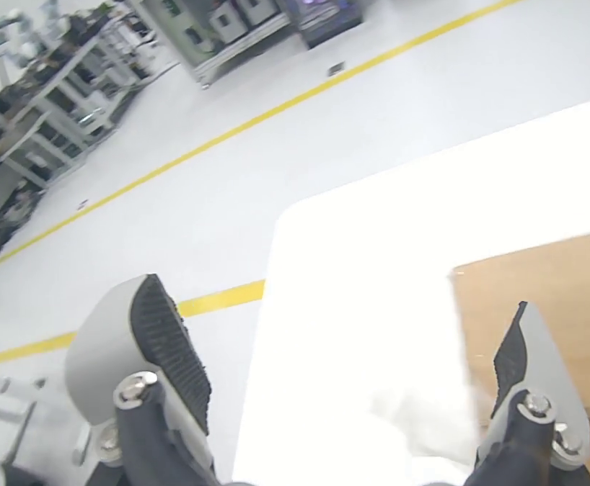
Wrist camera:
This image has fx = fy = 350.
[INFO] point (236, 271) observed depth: 1.70 metres.
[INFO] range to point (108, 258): 2.57 metres.
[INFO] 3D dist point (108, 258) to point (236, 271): 1.35 metres.
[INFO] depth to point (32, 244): 3.77 metres.
